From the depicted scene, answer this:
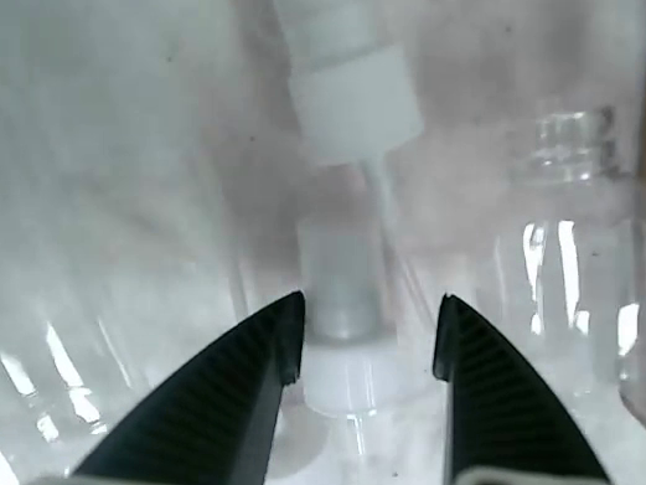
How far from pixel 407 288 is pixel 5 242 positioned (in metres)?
0.10

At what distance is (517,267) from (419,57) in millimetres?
64

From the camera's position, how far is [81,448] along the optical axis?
156 mm

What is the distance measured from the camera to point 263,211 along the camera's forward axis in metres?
0.14

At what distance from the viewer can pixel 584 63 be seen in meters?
0.14

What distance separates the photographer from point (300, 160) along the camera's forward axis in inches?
5.47

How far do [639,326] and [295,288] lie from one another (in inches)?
4.01

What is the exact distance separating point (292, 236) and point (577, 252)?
80 millimetres

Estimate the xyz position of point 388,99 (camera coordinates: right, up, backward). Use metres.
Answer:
(0.015, 0.033, -0.128)

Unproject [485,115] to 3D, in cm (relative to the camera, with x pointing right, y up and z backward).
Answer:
(4.1, 3.2, -14.0)

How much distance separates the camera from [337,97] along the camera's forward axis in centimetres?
12.6

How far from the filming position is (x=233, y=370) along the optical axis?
108mm

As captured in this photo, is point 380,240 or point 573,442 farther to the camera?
point 380,240

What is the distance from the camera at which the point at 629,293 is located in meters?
0.16

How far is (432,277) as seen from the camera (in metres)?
0.15

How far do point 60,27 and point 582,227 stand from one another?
137 mm

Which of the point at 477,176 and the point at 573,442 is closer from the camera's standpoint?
the point at 573,442

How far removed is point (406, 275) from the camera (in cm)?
15.2

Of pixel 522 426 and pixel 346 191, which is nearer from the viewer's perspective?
pixel 522 426

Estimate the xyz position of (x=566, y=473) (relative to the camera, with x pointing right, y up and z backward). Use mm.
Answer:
(36, -34, -80)

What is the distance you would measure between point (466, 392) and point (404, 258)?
0.186ft
